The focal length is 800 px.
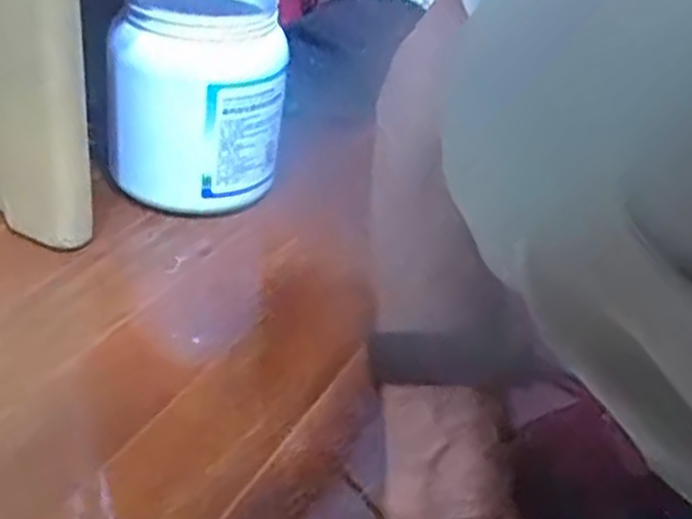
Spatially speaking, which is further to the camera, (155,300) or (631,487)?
(155,300)

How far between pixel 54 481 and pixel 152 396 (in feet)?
0.274

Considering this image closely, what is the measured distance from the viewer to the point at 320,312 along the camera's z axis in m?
0.557

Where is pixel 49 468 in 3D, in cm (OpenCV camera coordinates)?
(-16.3, 11.5, 41.9)

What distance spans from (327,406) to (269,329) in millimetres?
82

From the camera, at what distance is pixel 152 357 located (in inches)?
20.03

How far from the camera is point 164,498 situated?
41.4cm

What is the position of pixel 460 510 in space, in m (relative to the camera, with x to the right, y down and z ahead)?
(0.048, 0.105, 0.334)

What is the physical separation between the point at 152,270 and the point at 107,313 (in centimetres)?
6.6

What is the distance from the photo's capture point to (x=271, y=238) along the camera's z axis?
2.096ft

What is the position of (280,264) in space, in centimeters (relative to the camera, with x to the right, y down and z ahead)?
(-5.1, 0.4, 61.0)

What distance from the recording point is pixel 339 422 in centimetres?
47.4

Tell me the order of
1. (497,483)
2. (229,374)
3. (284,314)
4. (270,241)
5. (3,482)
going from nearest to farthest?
(497,483) → (3,482) → (229,374) → (284,314) → (270,241)

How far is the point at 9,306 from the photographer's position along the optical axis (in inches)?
20.46

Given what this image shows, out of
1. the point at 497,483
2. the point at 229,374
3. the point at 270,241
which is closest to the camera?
the point at 497,483

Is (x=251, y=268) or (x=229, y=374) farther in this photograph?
(x=251, y=268)

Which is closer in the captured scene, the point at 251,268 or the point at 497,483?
the point at 497,483

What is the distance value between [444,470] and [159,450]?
0.180 meters

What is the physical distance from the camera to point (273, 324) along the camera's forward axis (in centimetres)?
54.6

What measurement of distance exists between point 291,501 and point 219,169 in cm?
28.8

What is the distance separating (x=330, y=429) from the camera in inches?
18.51

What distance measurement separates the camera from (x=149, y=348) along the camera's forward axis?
51.5cm

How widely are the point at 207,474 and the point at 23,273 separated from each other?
0.724ft
